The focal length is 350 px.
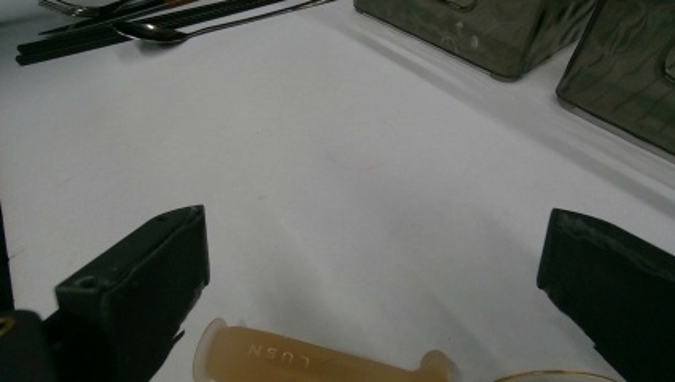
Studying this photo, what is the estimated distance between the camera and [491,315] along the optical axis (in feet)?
0.39

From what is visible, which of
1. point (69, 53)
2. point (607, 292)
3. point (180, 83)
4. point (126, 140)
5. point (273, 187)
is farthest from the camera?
point (69, 53)

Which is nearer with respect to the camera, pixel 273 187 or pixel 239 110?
pixel 273 187

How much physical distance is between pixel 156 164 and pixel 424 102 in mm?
152

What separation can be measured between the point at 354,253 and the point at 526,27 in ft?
0.49

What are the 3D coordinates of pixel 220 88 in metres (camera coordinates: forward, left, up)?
(0.227, 0.077, 0.067)

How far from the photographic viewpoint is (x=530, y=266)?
0.13 meters

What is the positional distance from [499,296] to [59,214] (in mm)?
206

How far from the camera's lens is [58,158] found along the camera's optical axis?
0.659ft

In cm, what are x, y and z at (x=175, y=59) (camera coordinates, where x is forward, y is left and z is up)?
(25.8, 12.1, 9.9)

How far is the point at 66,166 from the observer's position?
19.5 centimetres

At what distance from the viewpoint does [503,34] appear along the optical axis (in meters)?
0.19

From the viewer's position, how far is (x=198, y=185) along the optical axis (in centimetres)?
17.5

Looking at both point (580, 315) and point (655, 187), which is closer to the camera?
point (580, 315)

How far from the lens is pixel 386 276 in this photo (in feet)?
0.44

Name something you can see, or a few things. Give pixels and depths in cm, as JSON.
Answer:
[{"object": "table", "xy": [335, 159], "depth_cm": 17.5}]

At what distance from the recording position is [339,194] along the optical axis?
161 millimetres

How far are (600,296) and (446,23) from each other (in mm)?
191
